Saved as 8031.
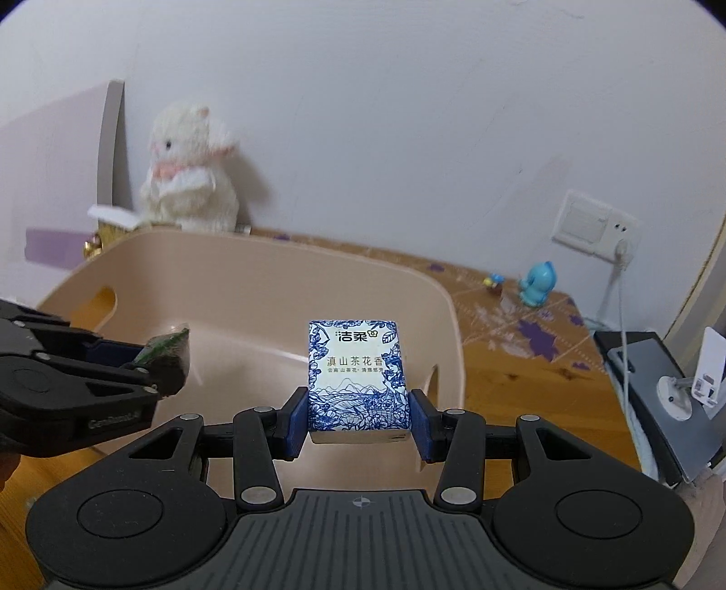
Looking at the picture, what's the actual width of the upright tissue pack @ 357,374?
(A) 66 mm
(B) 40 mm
(B)
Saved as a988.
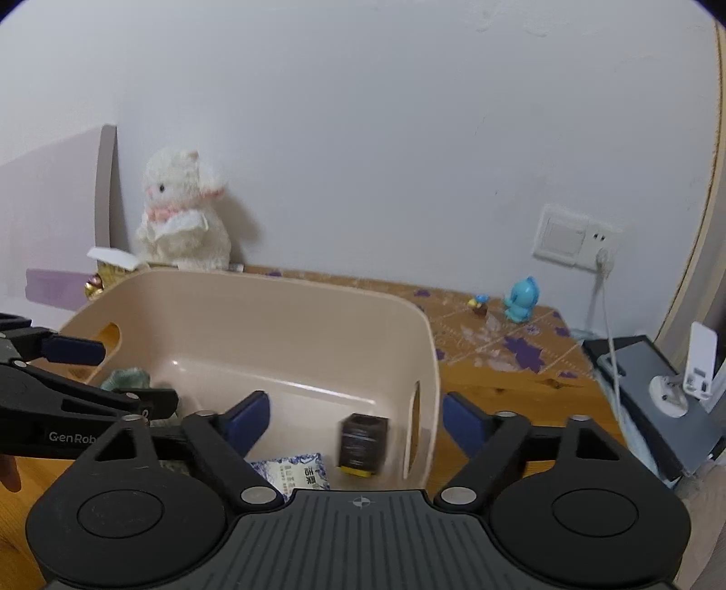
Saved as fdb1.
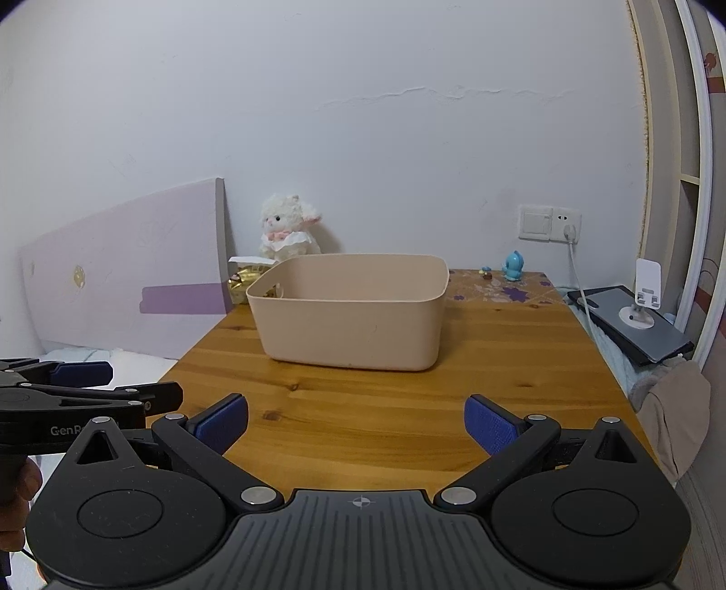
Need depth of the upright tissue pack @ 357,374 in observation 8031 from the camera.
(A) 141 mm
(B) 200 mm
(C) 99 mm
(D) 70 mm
(A)
